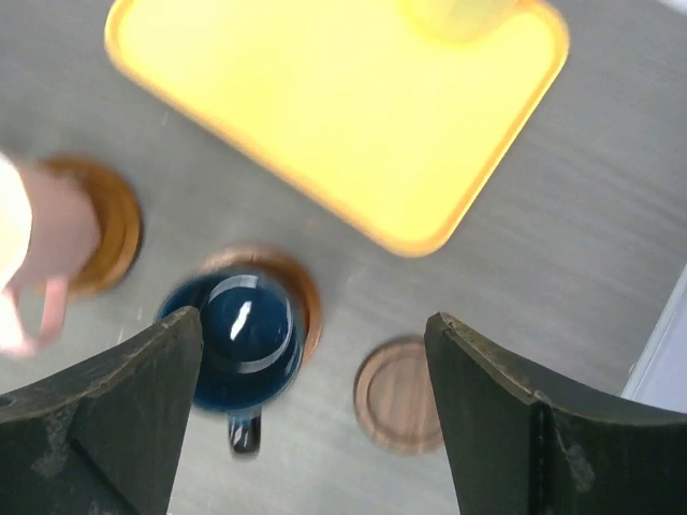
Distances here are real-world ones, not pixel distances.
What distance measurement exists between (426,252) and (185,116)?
215 millimetres

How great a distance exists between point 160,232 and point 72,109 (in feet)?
0.38

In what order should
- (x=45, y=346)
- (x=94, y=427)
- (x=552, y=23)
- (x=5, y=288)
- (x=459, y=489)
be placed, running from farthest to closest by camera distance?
(x=552, y=23), (x=45, y=346), (x=5, y=288), (x=459, y=489), (x=94, y=427)

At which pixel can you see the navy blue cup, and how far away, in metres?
(242,339), 0.302 metres

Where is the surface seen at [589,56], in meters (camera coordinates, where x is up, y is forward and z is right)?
(0.160, 0.377, 0.195)

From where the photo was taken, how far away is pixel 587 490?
0.204 ft

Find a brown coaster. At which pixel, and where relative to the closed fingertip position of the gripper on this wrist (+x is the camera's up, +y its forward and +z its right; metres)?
(301, 281), offset (0.001, 0.207, -0.023)

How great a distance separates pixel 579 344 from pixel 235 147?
1.031 feet

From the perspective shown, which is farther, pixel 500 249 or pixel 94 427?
pixel 500 249

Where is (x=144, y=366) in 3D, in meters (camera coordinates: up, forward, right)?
(-0.024, 0.098, -0.043)

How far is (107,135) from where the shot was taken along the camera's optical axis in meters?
0.35

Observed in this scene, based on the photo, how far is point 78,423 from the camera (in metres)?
0.07

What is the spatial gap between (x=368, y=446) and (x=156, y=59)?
0.34 metres

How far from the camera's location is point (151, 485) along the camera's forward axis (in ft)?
0.34

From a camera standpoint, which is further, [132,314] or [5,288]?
[132,314]

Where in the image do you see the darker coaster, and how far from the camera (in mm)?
[397,392], 366 mm

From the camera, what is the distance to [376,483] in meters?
0.37

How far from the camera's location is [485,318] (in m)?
0.37

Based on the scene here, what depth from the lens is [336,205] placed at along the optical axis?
0.36 m

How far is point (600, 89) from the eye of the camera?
377 mm
